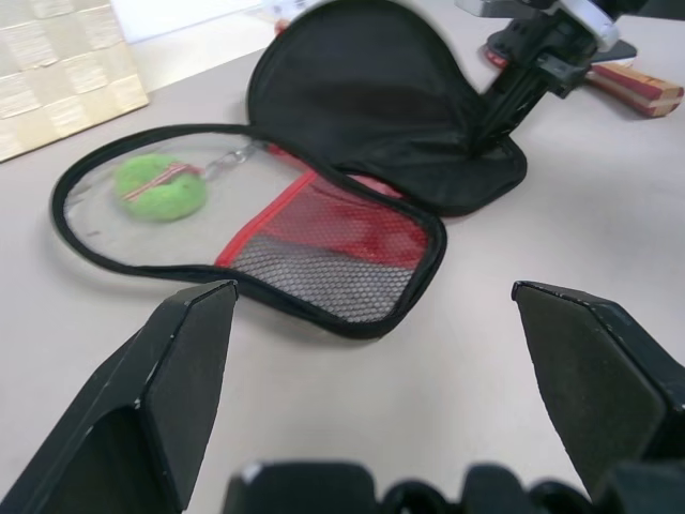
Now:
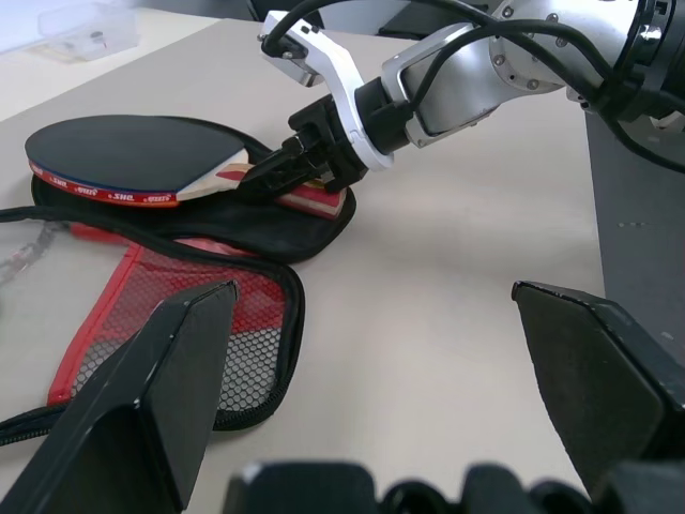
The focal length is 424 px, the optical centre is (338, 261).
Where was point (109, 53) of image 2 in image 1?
hidden
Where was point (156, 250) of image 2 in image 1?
[329, 174]
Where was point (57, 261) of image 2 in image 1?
[248, 172]
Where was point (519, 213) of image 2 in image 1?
out of view
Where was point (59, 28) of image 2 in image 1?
out of view
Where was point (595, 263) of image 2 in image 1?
out of view
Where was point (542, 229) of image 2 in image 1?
out of view
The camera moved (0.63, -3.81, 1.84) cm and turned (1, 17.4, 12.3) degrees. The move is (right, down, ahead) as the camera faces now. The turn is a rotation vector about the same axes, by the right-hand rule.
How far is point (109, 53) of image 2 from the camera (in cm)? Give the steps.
Match in image 1: hidden, so can't triangulate
Estimated depth ≈ 59.6 cm
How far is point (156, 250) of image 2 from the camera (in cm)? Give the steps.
Match in image 1: (329, 174)
Lens distortion: small
With the camera's turn undone = (329, 174) rotated by (-1, -17.4, -12.3) degrees = (177, 195)
Shift in y = 195 - 250 = -55 px
Pixels from centre = 195 - 261 = -66 px
Depth = (focal length × move down - pixels from centre × move ahead) / shift = (424 × (-3.81) - (-66) × 1.84) / (-55) = (-1615.44 - (-121.44)) / (-55) = -1494 / (-55) = 27.2 cm
